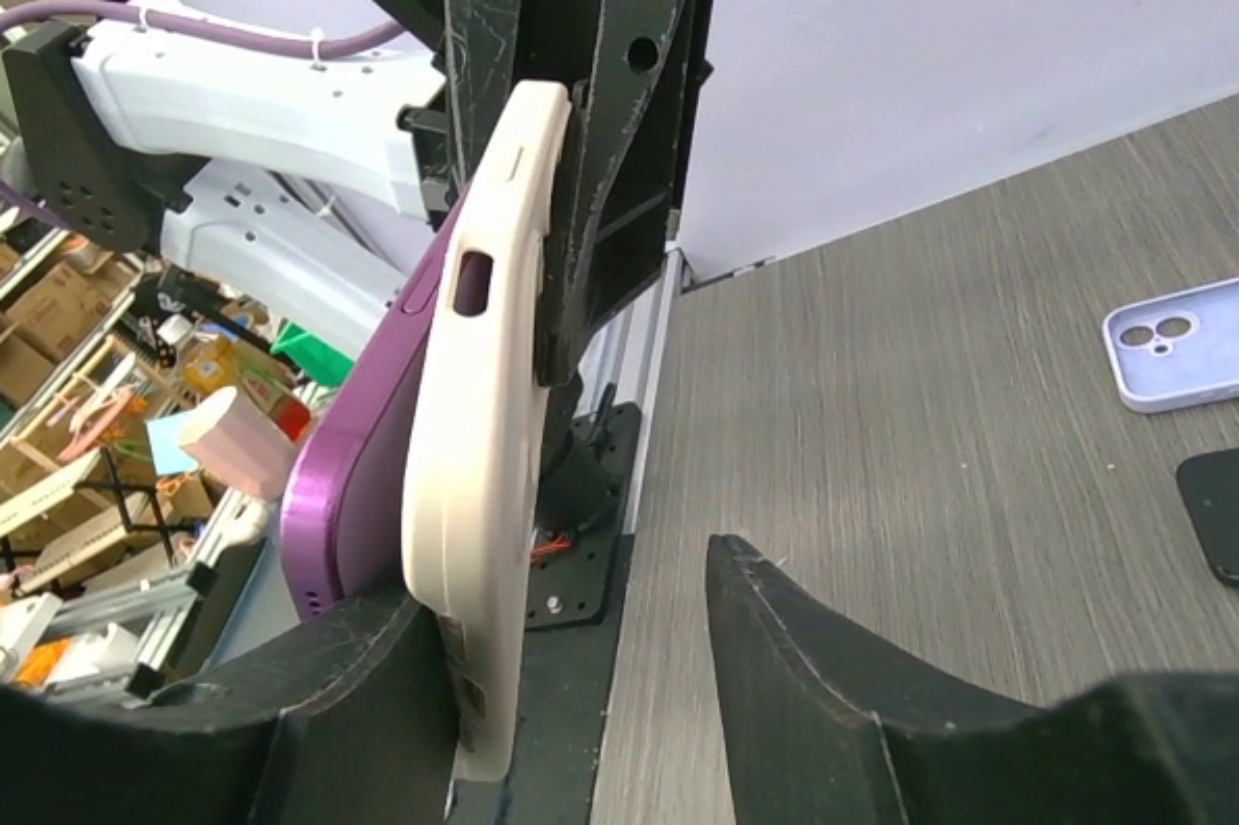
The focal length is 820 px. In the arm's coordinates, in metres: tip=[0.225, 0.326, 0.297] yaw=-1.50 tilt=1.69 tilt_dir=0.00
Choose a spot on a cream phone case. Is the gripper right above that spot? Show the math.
Cream phone case: at (472, 462)
Where the gripper would land: (588, 548)
Offset right in the image: about 0.009 m (measured in the arm's xy plane; from this camera angle, the point appears left of the landing spot)
Offset up in the image: about -0.025 m (measured in the arm's xy plane; from this camera angle, the point appears above the landing spot)
Image right, in the arm's axes = (cos(yaw), sin(yaw)) = (cos(-1.50), sin(-1.50)) = (0.071, -0.997)
Image up, in the arm's axes = (-sin(yaw), cos(yaw)) = (0.997, 0.071)
Move = offset right * image right + offset up * image up = 0.009 * (0.071, -0.997) + (-0.025) * (0.997, 0.071) = (-0.024, -0.011) m
Target = tip + move = (0.225, 0.326) + (-0.024, -0.011) = (0.201, 0.315) m
Length of the move = sqrt((-0.024)^2 + (-0.011)^2) = 0.026 m
Lined up (within 0.02 m)? 0.026 >= 0.02, so no
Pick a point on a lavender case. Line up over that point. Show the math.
Lavender case: at (344, 491)
Where the gripper would land: (588, 548)
Offset right in the image: about -0.005 m
Offset up in the image: about -0.029 m (measured in the arm's xy plane; from this camera angle, the point appears above the landing spot)
Image right, in the arm's axes = (cos(yaw), sin(yaw)) = (cos(-1.50), sin(-1.50)) = (0.071, -0.997)
Image up, in the arm's axes = (-sin(yaw), cos(yaw)) = (0.997, 0.071)
Move = offset right * image right + offset up * image up = -0.005 * (0.071, -0.997) + (-0.029) * (0.997, 0.071) = (-0.029, 0.003) m
Target = tip + move = (0.225, 0.326) + (-0.029, 0.003) = (0.196, 0.329) m
Length of the move = sqrt((-0.029)^2 + 0.003^2) = 0.029 m
Lined up before the move (within 0.02 m)? 0.029 >= 0.02, so no
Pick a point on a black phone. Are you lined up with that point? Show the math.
Black phone: at (1221, 483)
Where the gripper would land: (588, 548)
Offset right in the image: about 0.186 m
Offset up in the image: about 0.169 m
Image right, in the arm's axes = (cos(yaw), sin(yaw)) = (cos(-1.50), sin(-1.50)) = (0.071, -0.997)
Image up, in the arm's axes = (-sin(yaw), cos(yaw)) = (0.997, 0.071)
Move = offset right * image right + offset up * image up = 0.186 * (0.071, -0.997) + 0.169 * (0.997, 0.071) = (0.182, -0.173) m
Target = tip + move = (0.225, 0.326) + (0.182, -0.173) = (0.407, 0.153) m
Length of the move = sqrt(0.182^2 + (-0.173)^2) = 0.251 m
Lined up (within 0.02 m)? 0.251 >= 0.02, so no
